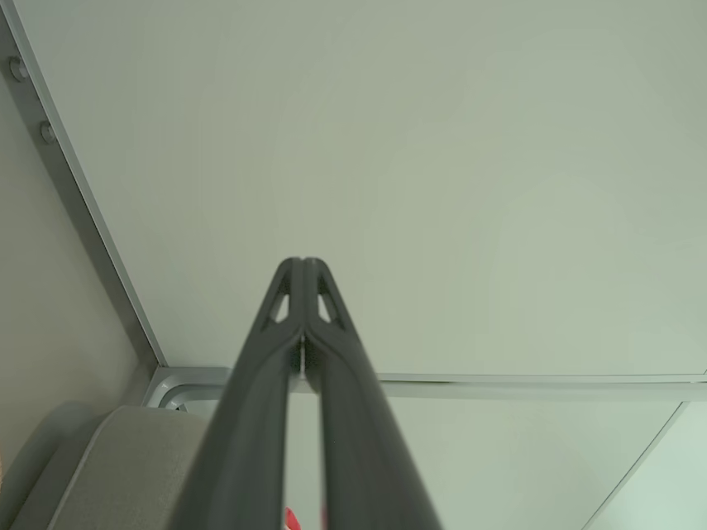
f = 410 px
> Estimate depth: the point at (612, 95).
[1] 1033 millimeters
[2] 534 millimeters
[2]
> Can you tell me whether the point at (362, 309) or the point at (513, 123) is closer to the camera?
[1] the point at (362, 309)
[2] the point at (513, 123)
[2]
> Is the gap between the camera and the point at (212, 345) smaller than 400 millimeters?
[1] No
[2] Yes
[1]
